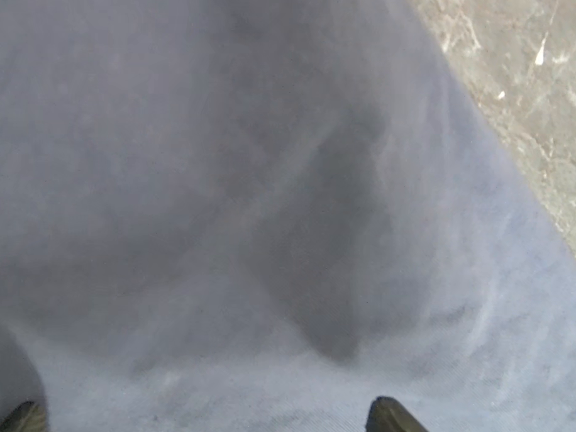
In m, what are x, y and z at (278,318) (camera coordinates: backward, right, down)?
(-0.119, -0.004, 0.026)

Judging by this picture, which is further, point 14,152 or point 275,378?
point 275,378

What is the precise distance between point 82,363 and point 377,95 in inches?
3.95

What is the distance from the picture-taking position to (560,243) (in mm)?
161

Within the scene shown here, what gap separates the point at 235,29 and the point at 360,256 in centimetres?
6.7

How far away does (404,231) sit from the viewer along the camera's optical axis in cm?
13.2

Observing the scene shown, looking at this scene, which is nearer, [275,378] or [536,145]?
[275,378]

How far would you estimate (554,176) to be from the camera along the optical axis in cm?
15.4

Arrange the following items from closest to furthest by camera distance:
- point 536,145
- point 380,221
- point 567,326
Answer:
point 380,221 < point 536,145 < point 567,326

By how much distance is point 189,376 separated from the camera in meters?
0.11

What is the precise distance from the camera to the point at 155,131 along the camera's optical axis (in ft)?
0.31

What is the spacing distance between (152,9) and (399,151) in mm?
76

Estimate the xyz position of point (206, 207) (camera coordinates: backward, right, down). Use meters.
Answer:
(-0.104, -0.021, -0.002)

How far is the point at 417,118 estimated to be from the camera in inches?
5.01

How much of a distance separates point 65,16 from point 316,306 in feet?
0.31

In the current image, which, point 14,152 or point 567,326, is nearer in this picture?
point 14,152

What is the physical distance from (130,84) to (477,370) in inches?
5.42

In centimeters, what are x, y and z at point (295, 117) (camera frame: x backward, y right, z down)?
(-11.1, 0.1, -2.4)

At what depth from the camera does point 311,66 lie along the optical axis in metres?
0.11

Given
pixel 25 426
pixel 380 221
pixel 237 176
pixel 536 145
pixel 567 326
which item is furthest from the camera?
pixel 567 326

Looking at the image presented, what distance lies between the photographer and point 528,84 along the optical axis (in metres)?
0.14

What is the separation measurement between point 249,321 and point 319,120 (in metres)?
0.05

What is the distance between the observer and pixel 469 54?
131 mm
